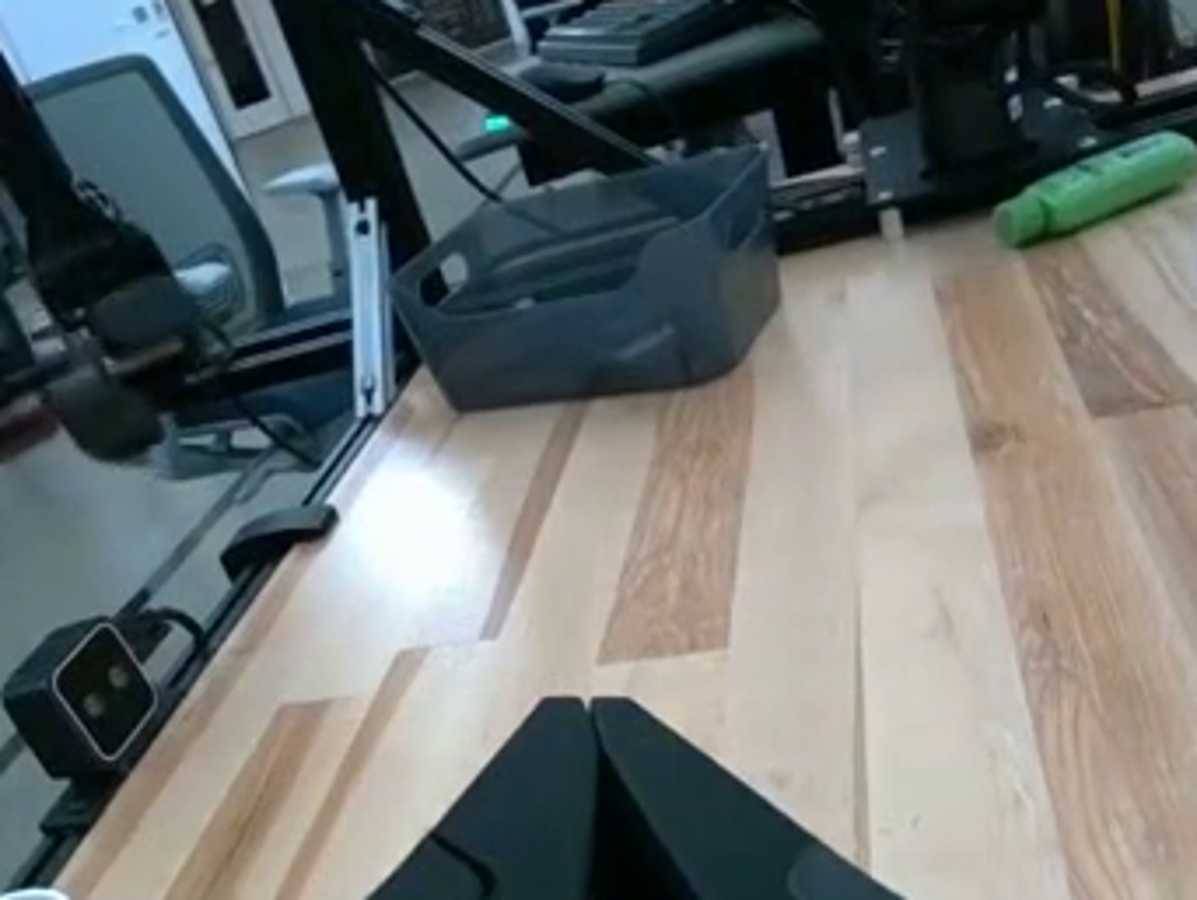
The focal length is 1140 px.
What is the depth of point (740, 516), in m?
0.457
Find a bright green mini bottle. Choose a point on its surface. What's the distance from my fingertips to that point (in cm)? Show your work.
Where the fingertips would meet: pixel (590, 745), depth: about 10.9 cm
Bright green mini bottle: pixel (1146, 169), depth: about 58.3 cm
Ahead = object depth - fingertip depth = 58.3 - 10.9 = 47.4 cm
Right of the fingertips: about 33.4 cm
Down from the fingertips: about -21.6 cm
Total distance = sqrt(ahead^2 + right^2 + down^2) = sqrt(47.4^2 + 33.4^2 + (-21.6)^2) = 61.9 cm
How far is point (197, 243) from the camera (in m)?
2.157
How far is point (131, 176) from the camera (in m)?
2.130
